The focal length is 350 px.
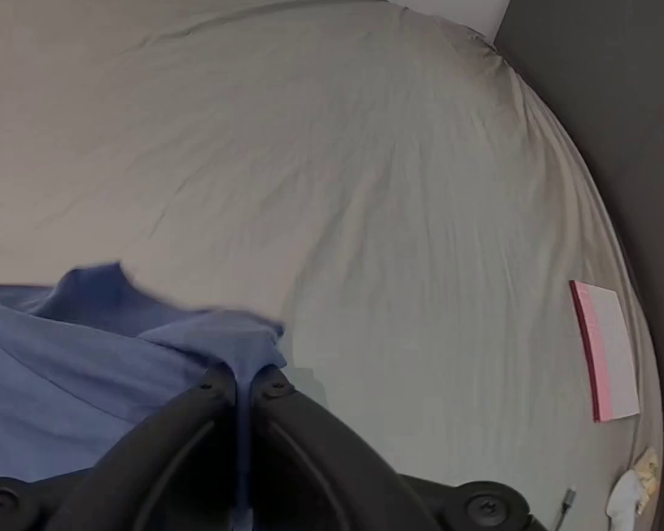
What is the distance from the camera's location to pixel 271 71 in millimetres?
493

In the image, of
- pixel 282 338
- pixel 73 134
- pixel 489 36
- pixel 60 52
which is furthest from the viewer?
pixel 489 36

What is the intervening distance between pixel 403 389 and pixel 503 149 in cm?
48.8

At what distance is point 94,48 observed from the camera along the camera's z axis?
415 millimetres

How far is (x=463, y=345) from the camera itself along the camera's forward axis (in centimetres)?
35.3

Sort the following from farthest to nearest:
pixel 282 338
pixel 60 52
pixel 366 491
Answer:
pixel 60 52 > pixel 282 338 > pixel 366 491

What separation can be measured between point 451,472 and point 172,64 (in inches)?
25.33

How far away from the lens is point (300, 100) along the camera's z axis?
471 mm

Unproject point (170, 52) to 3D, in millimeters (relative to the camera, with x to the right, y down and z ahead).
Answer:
(-255, -354, 454)

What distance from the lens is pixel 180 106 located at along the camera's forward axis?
0.40 m

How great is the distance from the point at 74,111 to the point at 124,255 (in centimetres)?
25.2

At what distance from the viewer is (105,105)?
359mm

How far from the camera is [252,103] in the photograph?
437 millimetres

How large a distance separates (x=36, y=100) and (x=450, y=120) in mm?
685

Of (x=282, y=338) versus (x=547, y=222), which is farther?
(x=547, y=222)

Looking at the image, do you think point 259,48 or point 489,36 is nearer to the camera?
point 259,48

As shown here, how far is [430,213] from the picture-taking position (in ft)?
1.42

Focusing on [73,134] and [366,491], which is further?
[73,134]

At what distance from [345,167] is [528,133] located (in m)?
0.51

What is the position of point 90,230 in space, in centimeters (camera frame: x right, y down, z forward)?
(-23.5, -3.0, 28.1)

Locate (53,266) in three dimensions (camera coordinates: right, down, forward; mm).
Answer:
(-257, 9, 252)

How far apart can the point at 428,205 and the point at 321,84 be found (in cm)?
26.4

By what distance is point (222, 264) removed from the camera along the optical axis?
1.023ft
